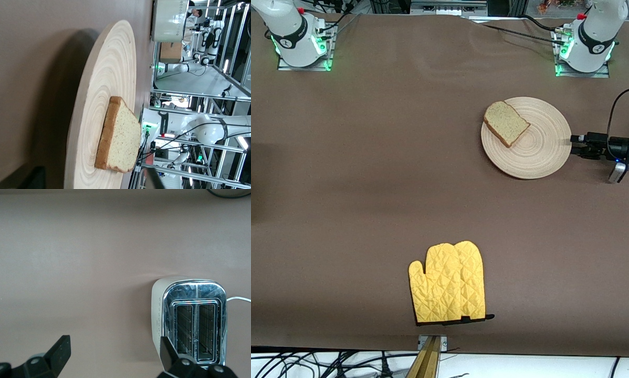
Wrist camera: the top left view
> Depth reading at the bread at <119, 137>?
320 millimeters.
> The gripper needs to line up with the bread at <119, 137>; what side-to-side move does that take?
28 millimeters right.
